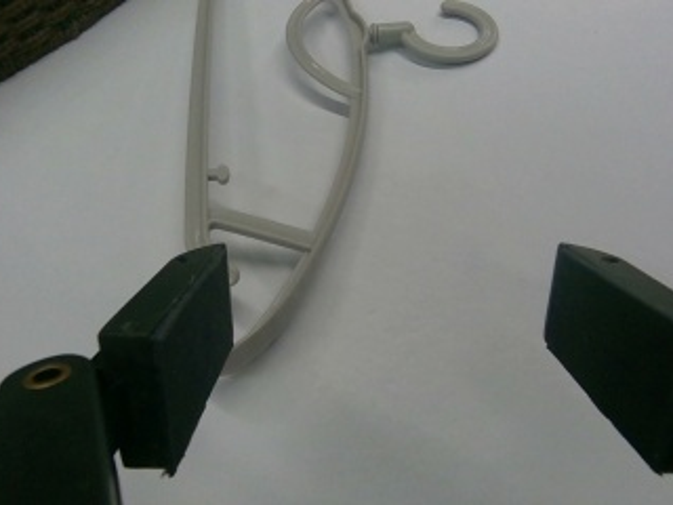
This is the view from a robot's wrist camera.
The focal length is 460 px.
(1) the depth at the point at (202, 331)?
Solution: Depth: 8 cm.
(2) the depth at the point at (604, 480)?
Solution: Depth: 15 cm.
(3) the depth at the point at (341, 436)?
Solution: Depth: 17 cm.
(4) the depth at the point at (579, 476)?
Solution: Depth: 16 cm.
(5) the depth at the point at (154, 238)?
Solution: Depth: 24 cm.
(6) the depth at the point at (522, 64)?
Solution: Depth: 27 cm.
